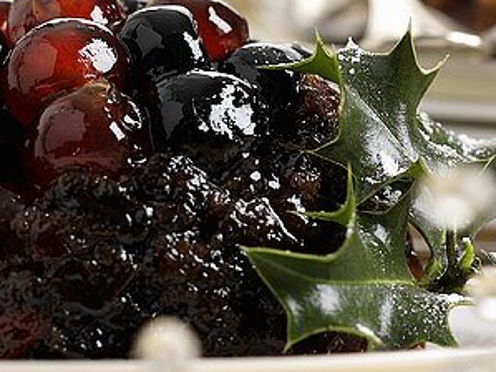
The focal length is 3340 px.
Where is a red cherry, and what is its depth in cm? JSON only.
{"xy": [60, 65], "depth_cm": 54.0}
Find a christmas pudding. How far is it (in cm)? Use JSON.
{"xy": [120, 190], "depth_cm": 53.9}
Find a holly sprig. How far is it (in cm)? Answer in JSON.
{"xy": [415, 233], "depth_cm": 59.6}
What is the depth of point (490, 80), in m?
0.67
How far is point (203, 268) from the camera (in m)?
0.54
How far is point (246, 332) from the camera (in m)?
0.55
